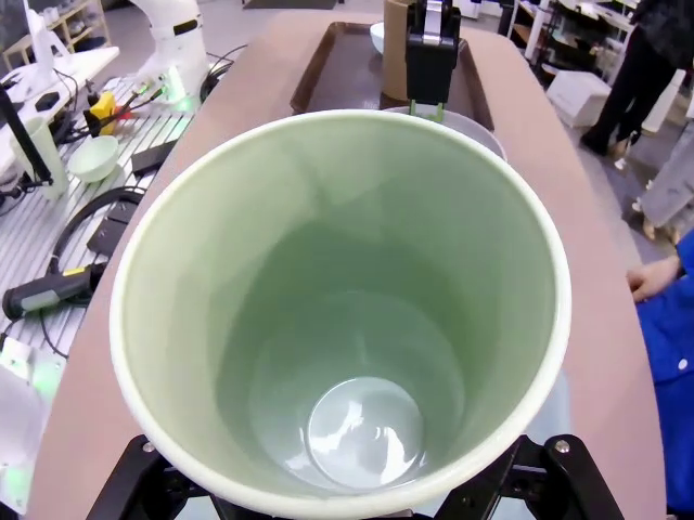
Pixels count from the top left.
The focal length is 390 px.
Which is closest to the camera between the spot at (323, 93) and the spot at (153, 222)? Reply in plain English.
Between the spot at (323, 93) and the spot at (153, 222), the one that comes first in depth is the spot at (153, 222).
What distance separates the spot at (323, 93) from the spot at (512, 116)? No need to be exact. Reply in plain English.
Between the spot at (323, 93) and the spot at (512, 116), the distance is 0.31m.
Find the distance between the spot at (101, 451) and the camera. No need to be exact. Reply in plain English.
Along the camera's viewing axis, the spot at (101, 451) is 0.26m out.
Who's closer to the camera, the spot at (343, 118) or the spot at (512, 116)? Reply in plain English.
Looking at the spot at (343, 118) and the spot at (512, 116), what sits nearer the lens is the spot at (343, 118).
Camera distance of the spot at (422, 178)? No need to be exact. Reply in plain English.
Measured from the camera, the spot at (422, 178) is 0.11m away.
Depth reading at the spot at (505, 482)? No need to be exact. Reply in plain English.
Along the camera's viewing axis, the spot at (505, 482) is 0.08m out.
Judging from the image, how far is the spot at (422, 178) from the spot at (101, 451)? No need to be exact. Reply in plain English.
The actual distance between the spot at (422, 178) and the spot at (101, 451) is close to 0.33m.
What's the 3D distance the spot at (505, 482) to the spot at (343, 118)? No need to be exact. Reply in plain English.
The 3D distance between the spot at (505, 482) and the spot at (343, 118) comes to 0.10m.
